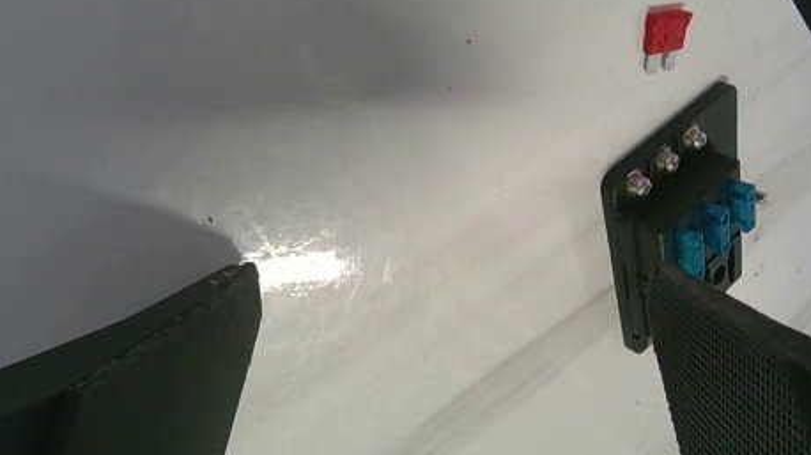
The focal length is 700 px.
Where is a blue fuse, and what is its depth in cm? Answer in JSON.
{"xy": [741, 193], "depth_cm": 23.4}
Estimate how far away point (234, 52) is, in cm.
13.4
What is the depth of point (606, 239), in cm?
23.7
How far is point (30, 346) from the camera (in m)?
0.13
